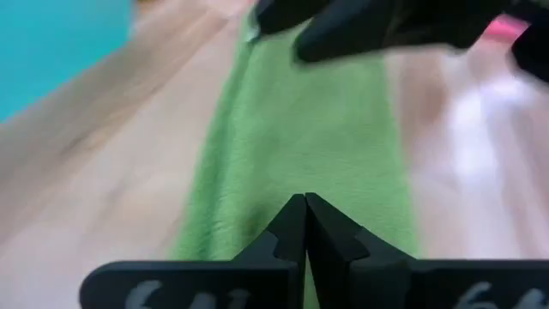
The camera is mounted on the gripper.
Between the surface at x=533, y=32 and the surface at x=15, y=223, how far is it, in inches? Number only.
8.6
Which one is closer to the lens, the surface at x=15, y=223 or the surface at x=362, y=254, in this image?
surface at x=362, y=254
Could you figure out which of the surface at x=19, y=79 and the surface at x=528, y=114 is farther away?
surface at x=528, y=114
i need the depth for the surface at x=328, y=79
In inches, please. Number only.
7.4
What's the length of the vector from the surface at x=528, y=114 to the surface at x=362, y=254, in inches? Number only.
10.7
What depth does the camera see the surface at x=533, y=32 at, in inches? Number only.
4.8
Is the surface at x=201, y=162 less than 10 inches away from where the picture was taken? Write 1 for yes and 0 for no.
1
